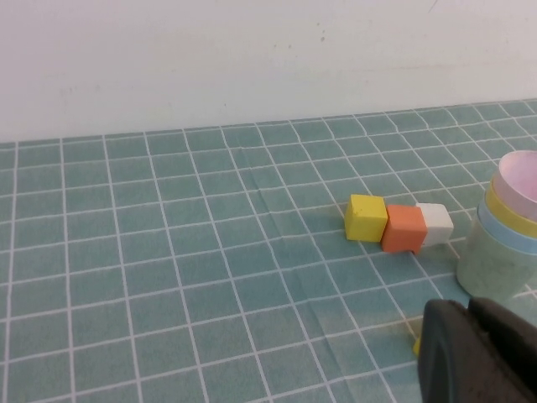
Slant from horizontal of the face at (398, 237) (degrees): 89
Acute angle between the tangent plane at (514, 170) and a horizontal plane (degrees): 18
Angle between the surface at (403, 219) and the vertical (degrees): 89
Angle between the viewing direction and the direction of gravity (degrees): 49
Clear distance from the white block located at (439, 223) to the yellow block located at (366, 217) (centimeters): 4.1
